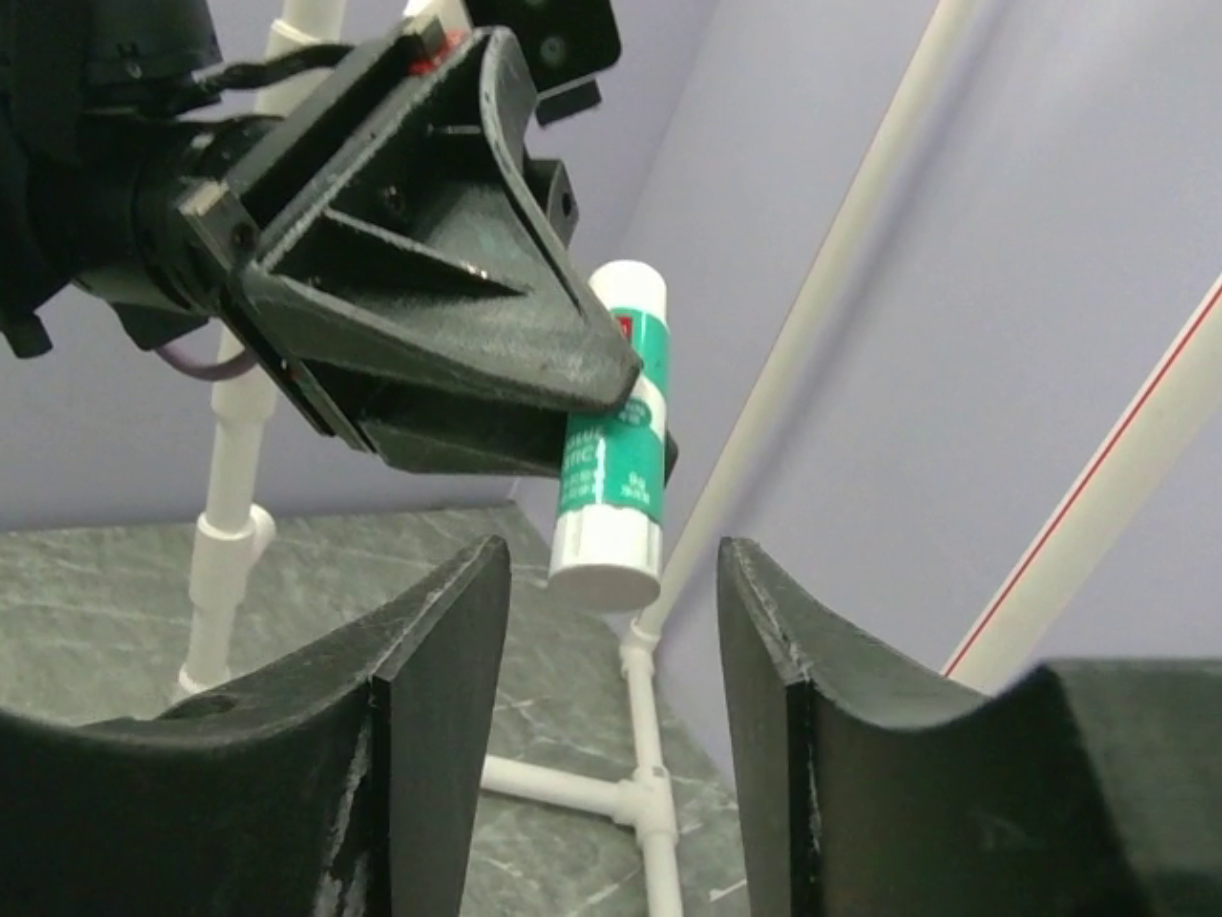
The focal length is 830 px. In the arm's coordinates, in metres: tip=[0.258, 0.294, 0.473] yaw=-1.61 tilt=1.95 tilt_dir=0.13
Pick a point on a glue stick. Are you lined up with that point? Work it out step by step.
Glue stick: pixel (611, 478)
Where the gripper would land if it went straight down: (613, 558)
Error right in the picture: about -0.006 m
Error up in the picture: about 0.005 m
Picture right, in the arm's axes = (cos(yaw), sin(yaw)) = (cos(-1.61), sin(-1.61)) = (-0.039, -0.999)
Picture up, in the arm's axes = (-sin(yaw), cos(yaw)) = (0.999, -0.039)
Move = error right * picture right + error up * picture up = -0.006 * (-0.039, -0.999) + 0.005 * (0.999, -0.039) = (0.005, 0.006) m
New position = tip + move = (0.258, 0.294) + (0.005, 0.006) = (0.263, 0.300) m
Distance to move = sqrt(0.005^2 + 0.006^2) = 0.008 m
Lined up (within 0.02 m)? 0.008 < 0.02, so yes
